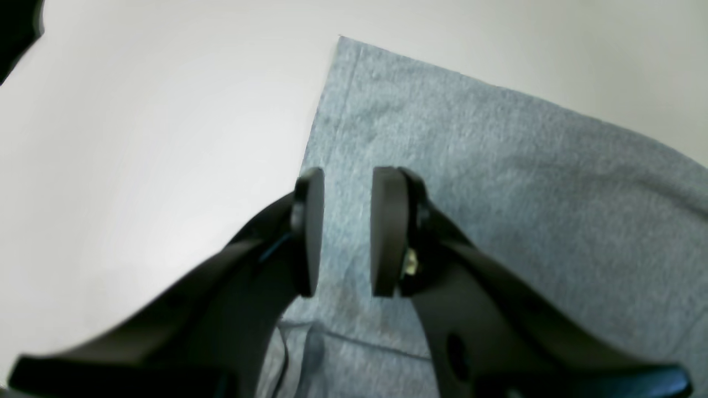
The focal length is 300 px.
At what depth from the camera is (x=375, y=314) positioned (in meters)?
0.224

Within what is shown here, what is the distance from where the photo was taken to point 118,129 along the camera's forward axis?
9.48 inches

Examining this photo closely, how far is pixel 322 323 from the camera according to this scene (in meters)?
0.220

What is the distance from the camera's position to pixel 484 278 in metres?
0.067

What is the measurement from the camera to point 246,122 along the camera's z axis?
0.814 feet

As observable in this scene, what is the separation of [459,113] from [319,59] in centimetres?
13.1

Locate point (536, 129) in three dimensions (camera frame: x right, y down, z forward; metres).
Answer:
(0.151, -0.062, 0.257)

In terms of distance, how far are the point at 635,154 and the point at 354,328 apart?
0.919 feet

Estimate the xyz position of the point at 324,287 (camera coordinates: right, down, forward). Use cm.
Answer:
(-2.7, 6.4, 22.6)

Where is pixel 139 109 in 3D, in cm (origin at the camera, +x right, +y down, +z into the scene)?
(-18.1, -7.7, 24.5)

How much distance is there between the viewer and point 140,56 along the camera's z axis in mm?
255

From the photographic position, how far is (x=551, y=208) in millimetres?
244

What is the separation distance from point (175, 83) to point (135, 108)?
0.038 metres

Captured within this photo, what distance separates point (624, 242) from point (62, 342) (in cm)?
43.4

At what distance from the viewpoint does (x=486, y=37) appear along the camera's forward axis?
27.9 centimetres

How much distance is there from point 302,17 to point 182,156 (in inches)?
6.37

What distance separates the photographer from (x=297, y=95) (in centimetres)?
25.6

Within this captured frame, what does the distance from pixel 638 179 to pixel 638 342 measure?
0.132 m
